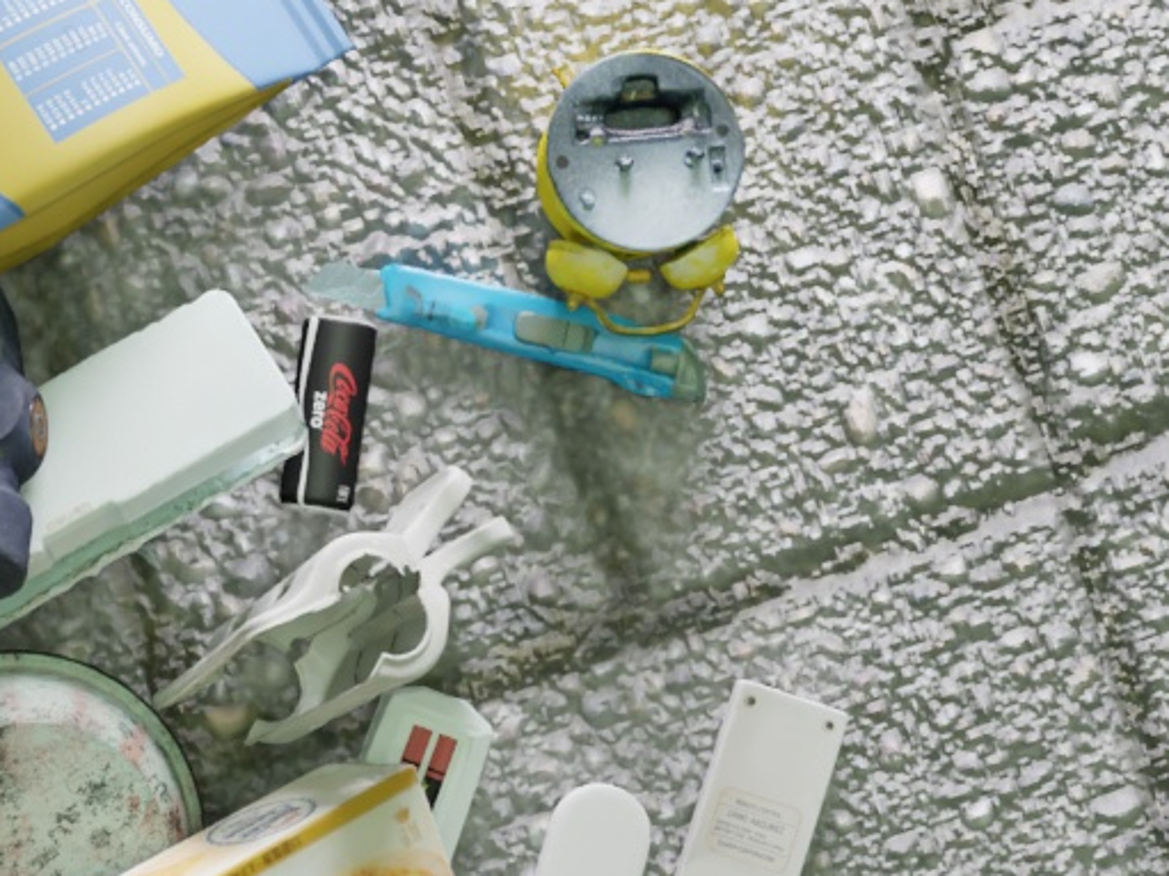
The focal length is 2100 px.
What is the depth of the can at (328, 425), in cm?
87.4
